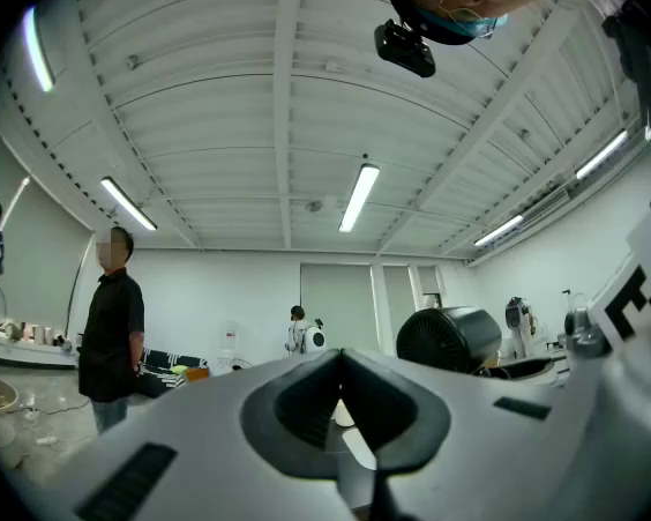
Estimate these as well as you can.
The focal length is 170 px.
Seen from the camera, the spot at x=470, y=208 lies at a depth of 2.36 m.
The depth of the spot at x=301, y=187 is 2.11 m.
The distance between the lens and the spot at x=234, y=243 is 3.15 m.
Checking the spot at x=259, y=342 against the spot at x=383, y=178, the one with less depth is the spot at x=383, y=178.
From where the picture was taken, the spot at x=267, y=229 is about 2.95 m away.
